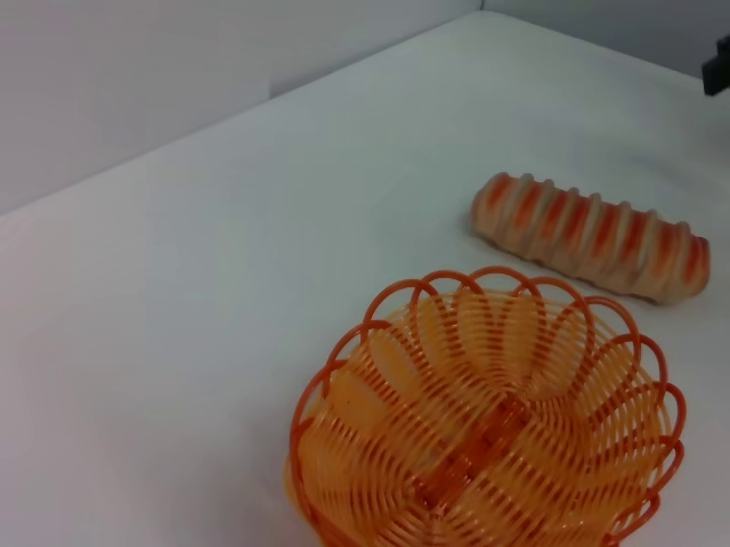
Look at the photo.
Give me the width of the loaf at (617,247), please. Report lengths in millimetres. 49 mm
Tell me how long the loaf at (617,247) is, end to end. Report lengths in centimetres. Looks like 13.7 cm.
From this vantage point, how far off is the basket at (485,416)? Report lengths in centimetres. About 30.9 cm from the camera.
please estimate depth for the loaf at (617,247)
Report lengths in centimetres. It's about 39.3 cm away.
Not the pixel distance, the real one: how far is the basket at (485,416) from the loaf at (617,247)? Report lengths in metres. It's about 0.145 m.
